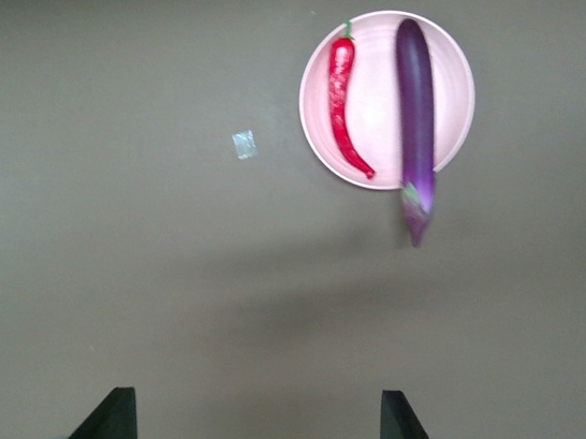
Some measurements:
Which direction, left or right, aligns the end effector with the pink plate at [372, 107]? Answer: Right, as far as I can tell.
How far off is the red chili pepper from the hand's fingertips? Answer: 0.406 m from the fingertips.
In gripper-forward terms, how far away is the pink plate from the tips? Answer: 0.349 m.
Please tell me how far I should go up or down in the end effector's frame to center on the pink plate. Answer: Move 0.191 m up.
